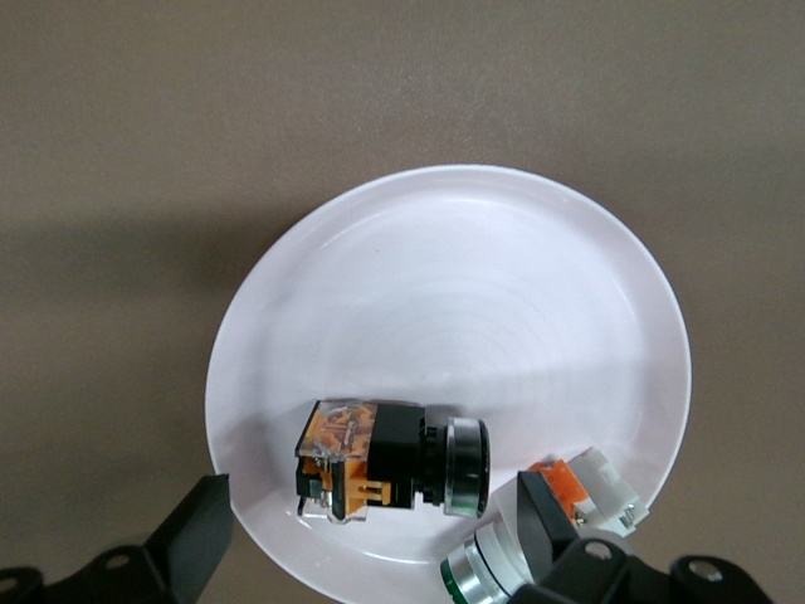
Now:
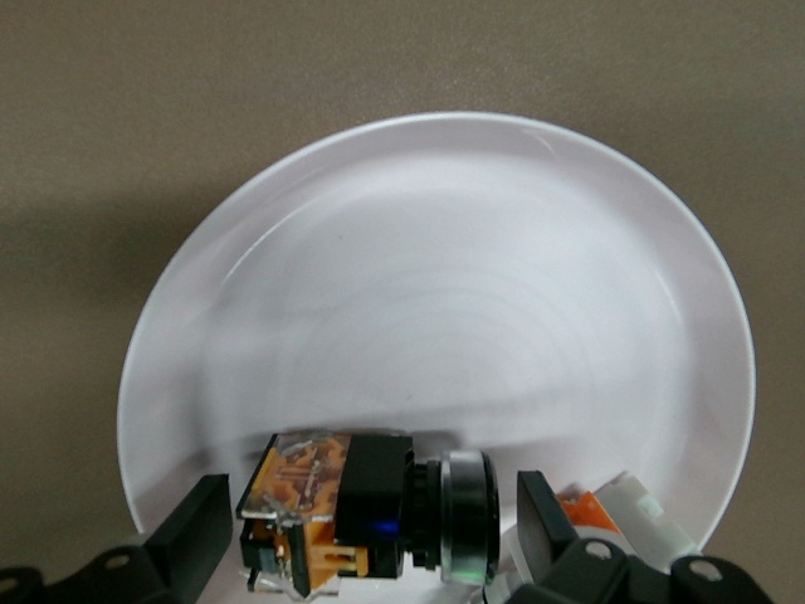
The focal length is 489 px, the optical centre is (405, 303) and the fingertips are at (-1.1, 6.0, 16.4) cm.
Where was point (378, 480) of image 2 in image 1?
[399, 435]
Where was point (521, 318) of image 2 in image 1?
[513, 319]
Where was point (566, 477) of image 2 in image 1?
[545, 448]
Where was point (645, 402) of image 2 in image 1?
[609, 389]
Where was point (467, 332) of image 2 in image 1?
[470, 328]
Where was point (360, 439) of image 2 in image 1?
[384, 408]
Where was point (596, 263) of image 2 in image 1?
[574, 280]
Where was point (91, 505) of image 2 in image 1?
[179, 446]
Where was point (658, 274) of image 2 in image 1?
[621, 291]
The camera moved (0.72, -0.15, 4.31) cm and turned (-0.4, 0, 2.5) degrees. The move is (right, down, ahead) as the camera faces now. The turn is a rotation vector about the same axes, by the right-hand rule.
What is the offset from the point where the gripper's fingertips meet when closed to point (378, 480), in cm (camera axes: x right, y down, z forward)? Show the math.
Match in image 1: (399, 435)
Lens distortion: small
With the camera's turn undone = (399, 435) rotated by (0.4, 0, -2.5) degrees = (405, 431)
Shift in y = 431 − 480 = -49 px
Pixels from centre = 431 − 303 = 128 px
Depth = (focal length × move down − pixels from centre × move ahead) ÷ shift = (489 × (-0.15) − 128 × 4.31) ÷ (-49) = (-73.35 − 551.68) ÷ (-49) = -625.03 ÷ (-49) = 12.8 cm
Right of the camera = (x − centre x) × depth ÷ focal length = (378 − 405) × 12.8 ÷ 489 = -0.7 cm
Down from the camera = (y − centre y) × depth ÷ focal length = (480 − 303) × 12.8 ÷ 489 = 4.6 cm
From the fingertips = (right, down, depth) − fingertips = (-0.7, 4.6, 12.8) − (-1.1, 6.0, 16.4) = (0.4, -1.4, -3.6) cm
Would closing now pinch that exact spot? maybe
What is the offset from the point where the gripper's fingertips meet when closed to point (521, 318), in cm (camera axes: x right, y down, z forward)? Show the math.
Match in image 1: (513, 319)
Lens distortion: small
With the camera's turn undone = (513, 319) rotated by (0.4, 0, -2.5) degrees = (514, 311)
Shift in x = 514 − 521 = -7 px, too small to triangulate
Depth ≈ 15.0 cm
Right of the camera = (x − centre x) × depth ÷ focal length = (521 − 405) × 15.0 ÷ 489 = 3.6 cm
Down from the camera = (y − centre y) × depth ÷ focal length = (318 − 303) × 15.0 ÷ 489 = 0.5 cm
From the fingertips = (right, down, depth) − fingertips = (3.6, 0.5, 15.0) − (-1.1, 6.0, 16.4) = (4.7, -5.5, -1.4) cm
Would closing now pinch that exact spot? no
